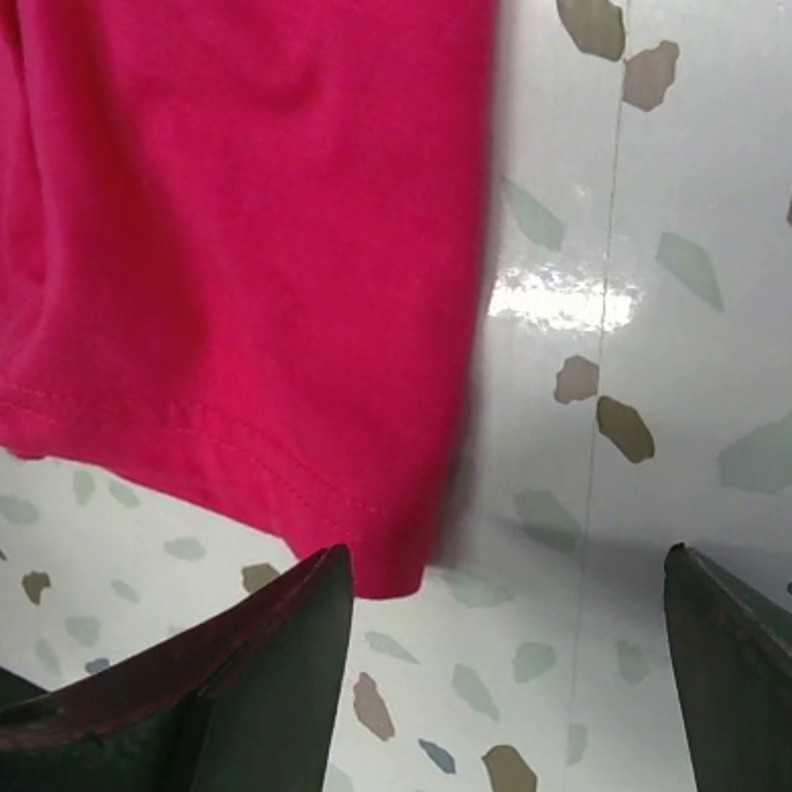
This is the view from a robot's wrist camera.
Q: Do I correct left or right to get aligned with the pink cloth at (167, 216)?
A: Left.
